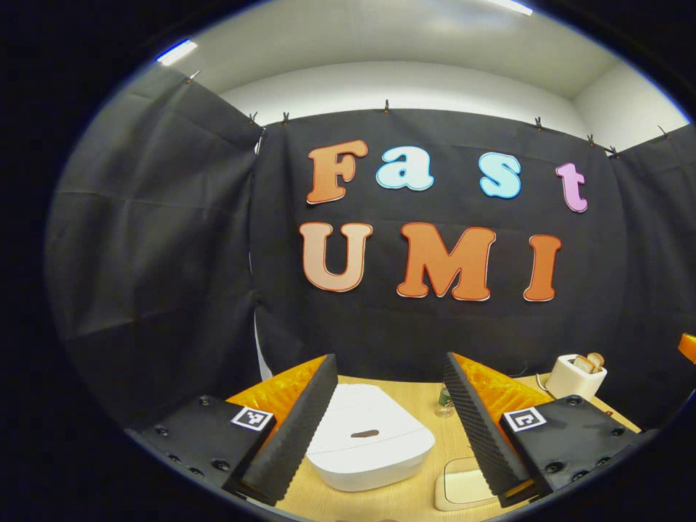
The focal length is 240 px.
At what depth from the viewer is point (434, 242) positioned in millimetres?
808

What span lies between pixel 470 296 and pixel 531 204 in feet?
1.642

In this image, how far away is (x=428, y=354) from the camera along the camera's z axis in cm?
81.9

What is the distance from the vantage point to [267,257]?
104.1 centimetres

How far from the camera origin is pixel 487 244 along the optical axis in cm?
74.7

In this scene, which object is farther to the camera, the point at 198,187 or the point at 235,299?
the point at 235,299

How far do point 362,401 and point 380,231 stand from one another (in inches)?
26.17

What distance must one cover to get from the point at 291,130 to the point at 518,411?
4.384ft

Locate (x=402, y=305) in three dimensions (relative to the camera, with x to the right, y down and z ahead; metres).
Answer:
(0.206, 0.195, 0.851)

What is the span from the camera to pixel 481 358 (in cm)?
74.6

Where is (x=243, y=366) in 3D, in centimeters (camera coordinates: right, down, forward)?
(-52.7, 55.9, 92.8)

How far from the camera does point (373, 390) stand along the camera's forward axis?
0.483 metres

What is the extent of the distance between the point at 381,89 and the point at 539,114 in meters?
0.911

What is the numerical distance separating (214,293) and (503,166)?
52.43 inches

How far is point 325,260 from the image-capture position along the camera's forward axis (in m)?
0.951

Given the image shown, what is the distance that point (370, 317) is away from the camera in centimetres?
89.3

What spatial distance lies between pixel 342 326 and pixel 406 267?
0.385m

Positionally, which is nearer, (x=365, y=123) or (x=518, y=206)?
(x=518, y=206)

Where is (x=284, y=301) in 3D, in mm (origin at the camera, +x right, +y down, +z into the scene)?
(-300, 213, 1038)

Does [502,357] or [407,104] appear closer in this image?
[502,357]

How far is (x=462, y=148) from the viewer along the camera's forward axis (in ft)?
2.540
